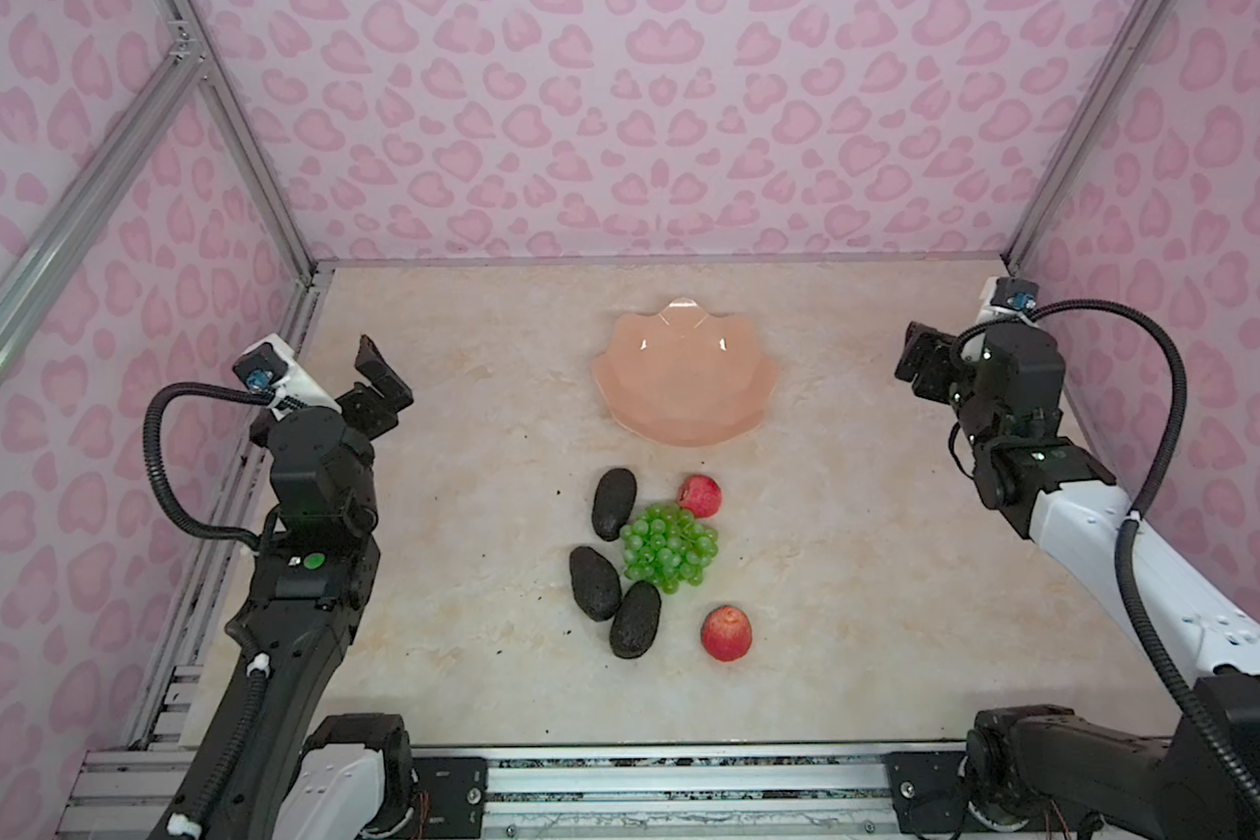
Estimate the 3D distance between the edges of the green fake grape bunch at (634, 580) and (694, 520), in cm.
9.8
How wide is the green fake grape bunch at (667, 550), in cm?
10.4
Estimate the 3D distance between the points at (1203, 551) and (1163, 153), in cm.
49.1
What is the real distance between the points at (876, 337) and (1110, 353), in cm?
31.5
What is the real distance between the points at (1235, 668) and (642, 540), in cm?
54.9
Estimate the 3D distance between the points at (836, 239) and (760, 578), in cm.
59.7
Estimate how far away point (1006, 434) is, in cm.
64.1
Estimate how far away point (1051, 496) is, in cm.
57.5
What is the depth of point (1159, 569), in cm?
49.9
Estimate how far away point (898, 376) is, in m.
0.802
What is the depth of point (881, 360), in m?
1.111
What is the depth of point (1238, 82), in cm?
83.5
